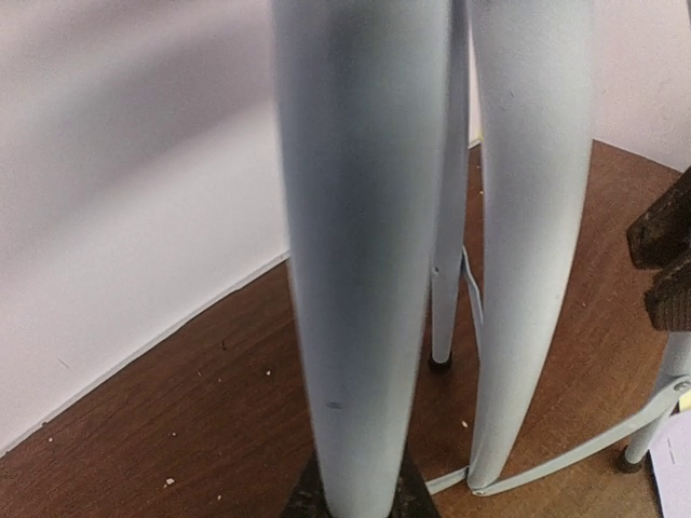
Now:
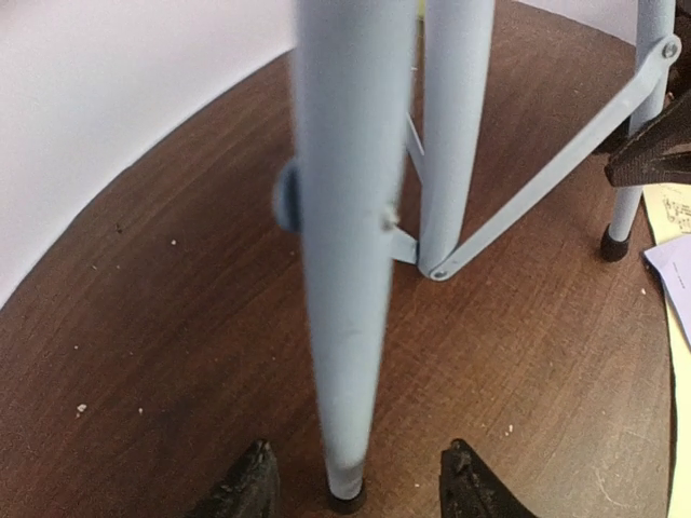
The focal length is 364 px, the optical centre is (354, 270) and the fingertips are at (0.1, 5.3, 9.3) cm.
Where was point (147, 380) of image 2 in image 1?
[229, 477]
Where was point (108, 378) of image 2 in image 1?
[197, 466]
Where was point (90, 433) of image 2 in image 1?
[172, 502]
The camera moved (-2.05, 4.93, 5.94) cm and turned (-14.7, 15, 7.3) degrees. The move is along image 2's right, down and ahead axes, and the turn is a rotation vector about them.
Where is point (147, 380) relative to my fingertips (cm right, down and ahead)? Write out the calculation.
Same point in image 1: (229, 477)
Lens distortion: too large to triangulate
Depth by eye ≈ 19.4 cm
Right of the camera ≈ -12.9 cm
Down from the camera ≈ 6.9 cm
From the fingertips = (right, down, depth) − fingertips = (-12.9, 6.9, 19.4) − (0.1, 5.3, 9.3) = (-13.0, 1.6, 10.1) cm
Would closing now pinch that exact spot? no
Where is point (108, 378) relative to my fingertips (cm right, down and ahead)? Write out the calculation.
Same point in image 1: (197, 466)
Lens distortion: too large to triangulate
Depth by eye ≈ 19.7 cm
Right of the camera ≈ -16.4 cm
Down from the camera ≈ 7.2 cm
From the fingertips = (right, down, depth) − fingertips = (-16.4, 7.2, 19.7) − (0.1, 5.3, 9.3) = (-16.5, 1.9, 10.4) cm
Would closing now pinch that exact spot? no
